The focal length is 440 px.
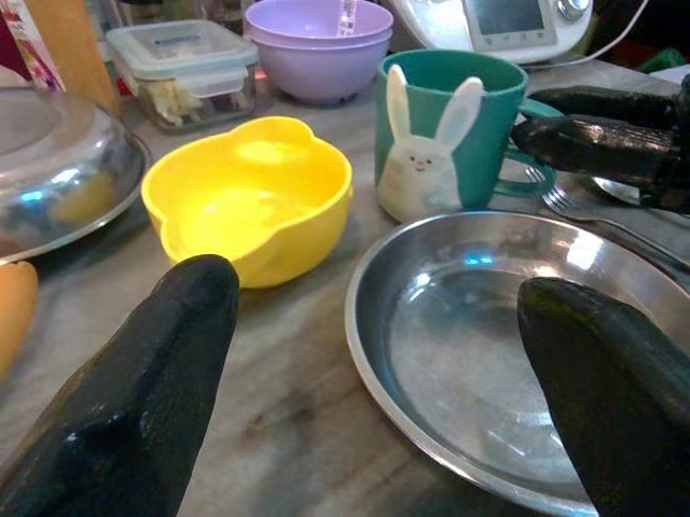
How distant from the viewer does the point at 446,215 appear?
0.772 feet

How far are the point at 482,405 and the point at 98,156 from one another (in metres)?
0.245

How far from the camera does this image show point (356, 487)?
0.520 ft

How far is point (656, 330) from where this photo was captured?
7.0cm

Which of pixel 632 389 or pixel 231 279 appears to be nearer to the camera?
pixel 632 389

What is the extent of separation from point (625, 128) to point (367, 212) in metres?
0.146

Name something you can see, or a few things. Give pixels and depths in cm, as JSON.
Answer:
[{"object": "fork", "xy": [582, 210], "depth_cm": 29.4}]

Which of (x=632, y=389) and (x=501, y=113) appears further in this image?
(x=501, y=113)

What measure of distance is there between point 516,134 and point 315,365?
0.510 ft

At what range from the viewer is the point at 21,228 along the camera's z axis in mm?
219

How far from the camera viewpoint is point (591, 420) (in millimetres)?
74

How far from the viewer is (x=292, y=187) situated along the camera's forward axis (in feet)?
0.880

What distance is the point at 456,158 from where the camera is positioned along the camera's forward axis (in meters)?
0.227

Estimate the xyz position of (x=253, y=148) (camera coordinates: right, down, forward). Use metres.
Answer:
(-0.058, -0.067, 0.267)

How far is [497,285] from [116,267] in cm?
20.7

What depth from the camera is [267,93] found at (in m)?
0.442

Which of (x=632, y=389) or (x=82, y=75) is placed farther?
(x=82, y=75)

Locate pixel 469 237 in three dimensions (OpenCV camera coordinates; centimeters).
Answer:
(6.5, -1.1, 23.7)
